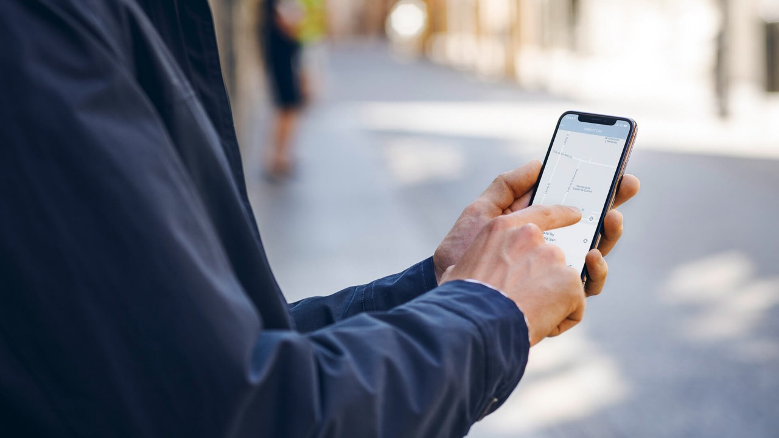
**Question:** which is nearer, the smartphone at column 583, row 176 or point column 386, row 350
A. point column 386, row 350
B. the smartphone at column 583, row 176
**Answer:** A.

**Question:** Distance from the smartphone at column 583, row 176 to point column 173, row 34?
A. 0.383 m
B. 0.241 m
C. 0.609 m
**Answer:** A.

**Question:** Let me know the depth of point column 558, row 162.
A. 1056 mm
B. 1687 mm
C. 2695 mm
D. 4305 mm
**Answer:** A.

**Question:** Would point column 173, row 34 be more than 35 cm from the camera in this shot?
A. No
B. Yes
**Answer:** B.

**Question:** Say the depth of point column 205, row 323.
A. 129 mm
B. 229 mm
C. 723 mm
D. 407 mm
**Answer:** C.

